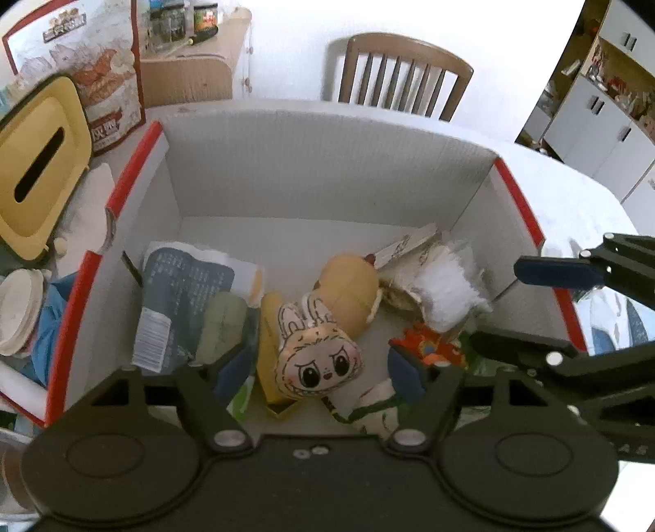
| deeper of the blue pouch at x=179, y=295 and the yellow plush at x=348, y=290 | The yellow plush. |
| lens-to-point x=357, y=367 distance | 15.6 cm. |
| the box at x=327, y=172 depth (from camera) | 22.7 cm. |
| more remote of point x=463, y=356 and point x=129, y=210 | Point x=463, y=356. |
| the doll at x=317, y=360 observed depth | 14.7 cm. |
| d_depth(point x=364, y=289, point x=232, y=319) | 3.5 cm. |
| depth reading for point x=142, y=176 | 15.4 cm. |
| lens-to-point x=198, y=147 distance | 19.5 cm. |
